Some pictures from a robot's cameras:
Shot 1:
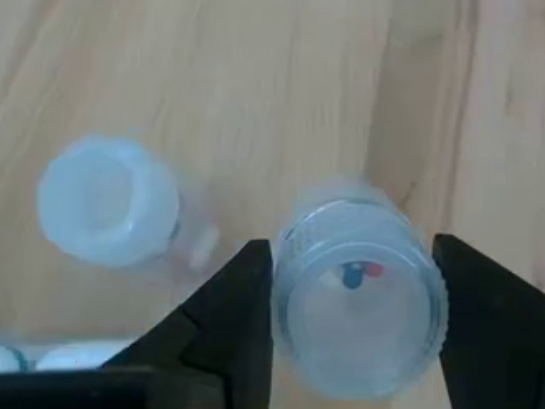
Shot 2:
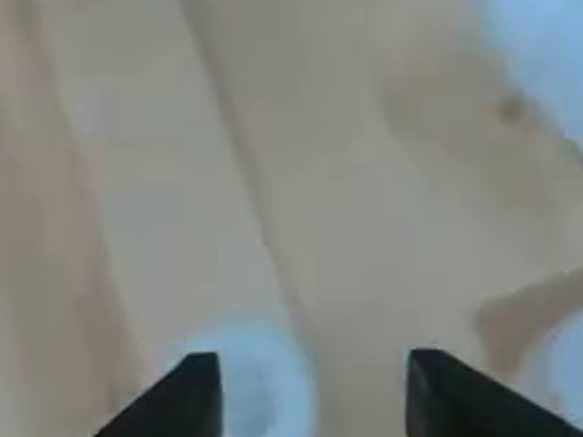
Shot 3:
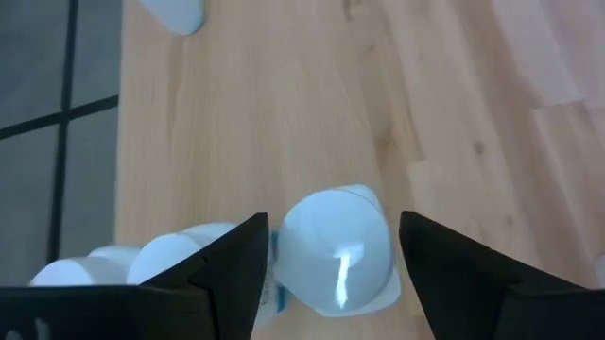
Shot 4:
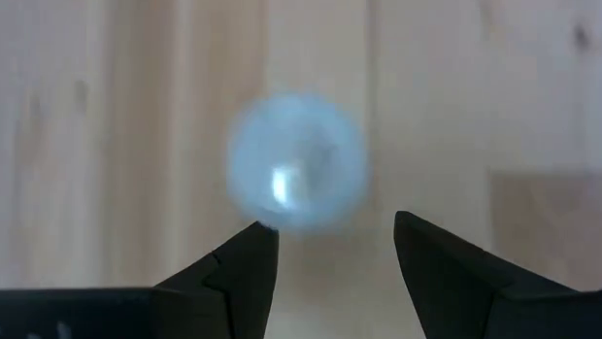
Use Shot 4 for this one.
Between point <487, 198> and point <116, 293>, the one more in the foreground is point <116, 293>.
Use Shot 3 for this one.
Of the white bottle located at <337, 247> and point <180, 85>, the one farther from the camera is point <180, 85>.
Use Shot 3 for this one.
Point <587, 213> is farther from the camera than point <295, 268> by one hundred sixty-eight millimetres.
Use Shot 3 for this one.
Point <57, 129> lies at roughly one thousand six hundred seventy-one millimetres from the camera.
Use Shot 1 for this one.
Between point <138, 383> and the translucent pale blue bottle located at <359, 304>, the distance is sixty-one millimetres.
